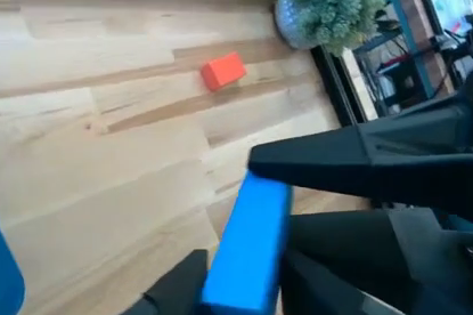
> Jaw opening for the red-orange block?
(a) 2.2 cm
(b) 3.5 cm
b
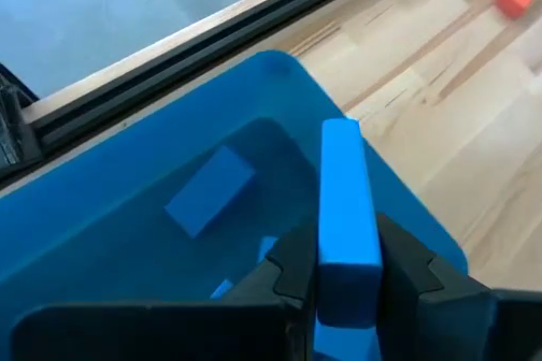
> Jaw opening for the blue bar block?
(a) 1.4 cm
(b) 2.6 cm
a
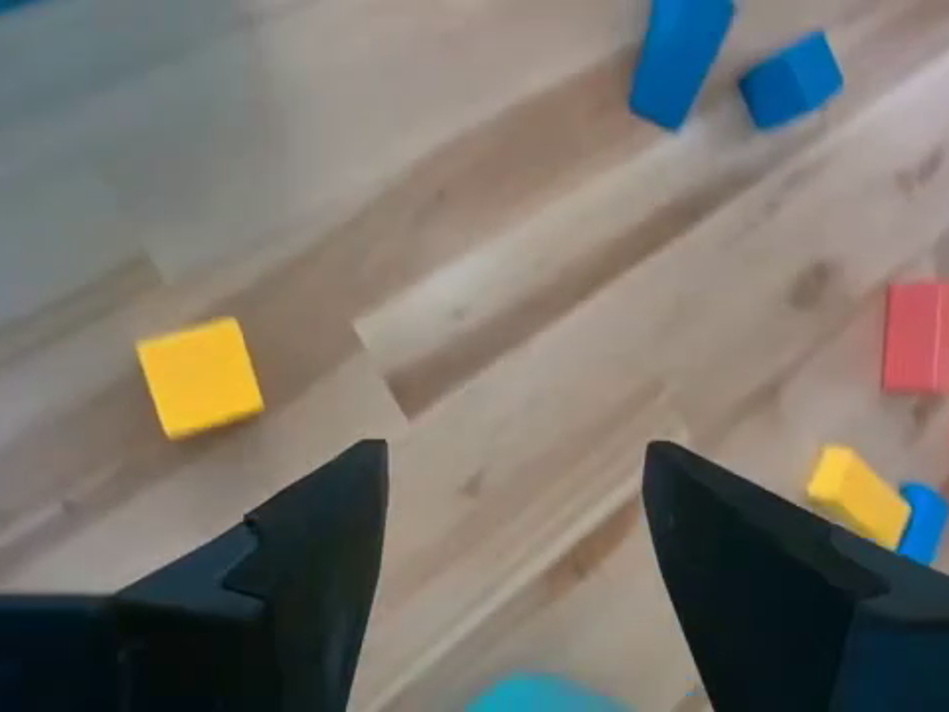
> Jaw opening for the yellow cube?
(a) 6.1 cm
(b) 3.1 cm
b
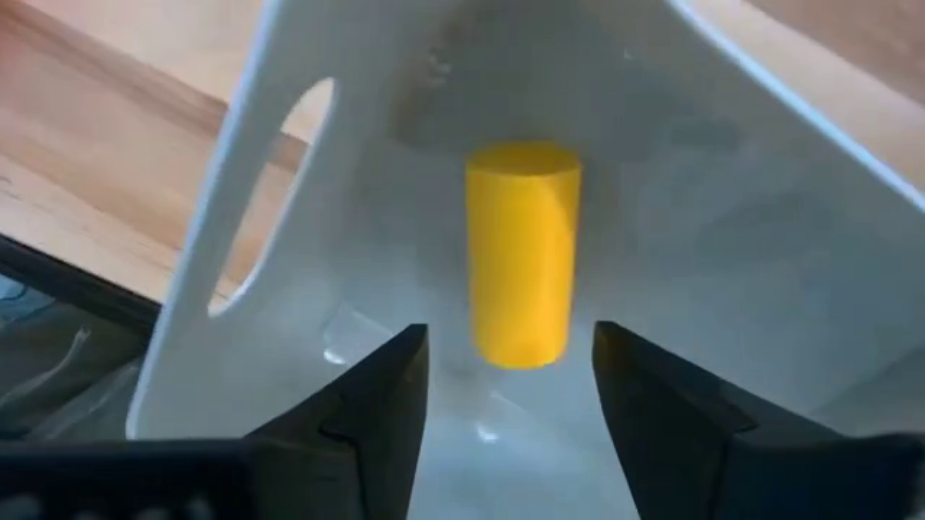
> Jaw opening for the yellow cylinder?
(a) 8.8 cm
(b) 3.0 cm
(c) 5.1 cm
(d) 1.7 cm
b
